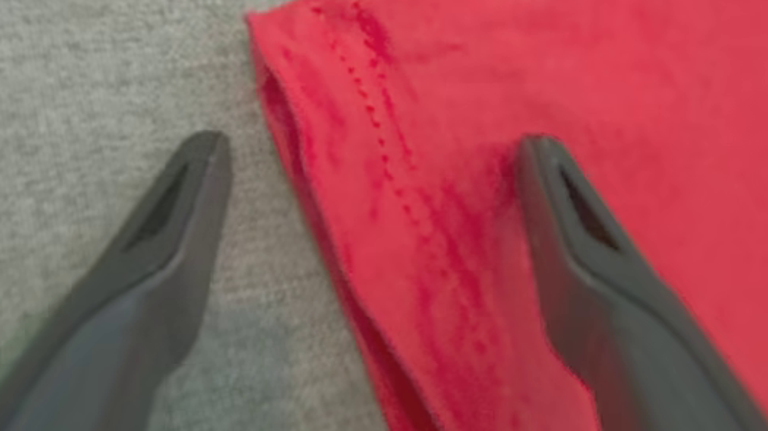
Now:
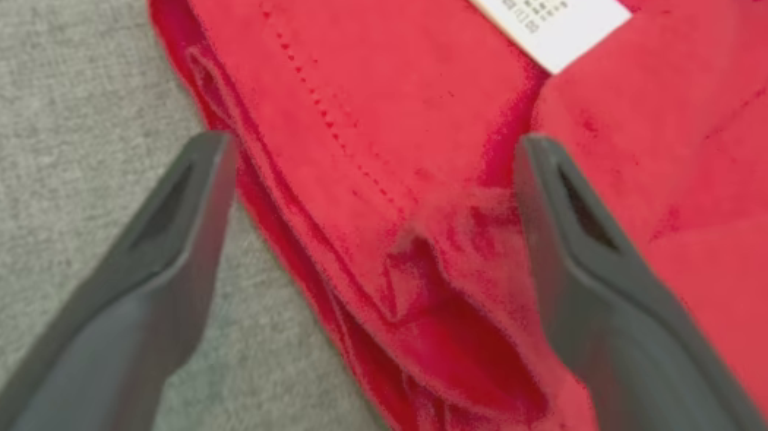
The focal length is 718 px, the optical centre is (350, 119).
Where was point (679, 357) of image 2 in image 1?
on the gripper
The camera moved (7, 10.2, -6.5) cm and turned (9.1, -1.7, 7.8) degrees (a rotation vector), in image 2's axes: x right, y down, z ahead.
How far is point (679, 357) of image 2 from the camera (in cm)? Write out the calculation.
Same point in image 1: it moves with the camera, so can't triangulate
Depth by eye ≈ 7.0 cm
